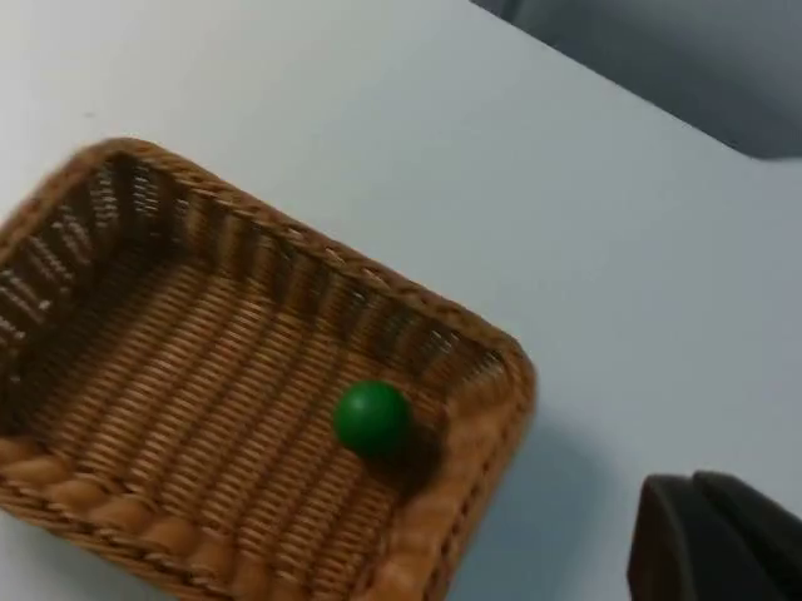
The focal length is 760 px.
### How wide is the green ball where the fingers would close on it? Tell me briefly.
4.2cm or so.

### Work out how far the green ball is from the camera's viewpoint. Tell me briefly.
41.7cm, roughly.

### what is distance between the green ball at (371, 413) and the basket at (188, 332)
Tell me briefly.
~12.3cm

